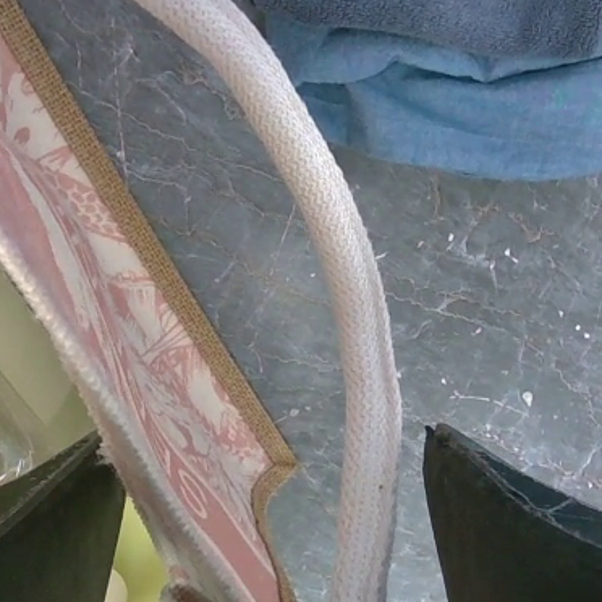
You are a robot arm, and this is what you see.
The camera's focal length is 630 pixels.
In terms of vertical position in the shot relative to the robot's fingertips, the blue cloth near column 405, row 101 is further up.
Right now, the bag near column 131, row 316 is 17.5 cm from the gripper tips.
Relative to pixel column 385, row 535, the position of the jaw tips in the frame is higher.
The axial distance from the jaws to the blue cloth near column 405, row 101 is 17.6 cm.
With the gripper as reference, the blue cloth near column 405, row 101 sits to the right.
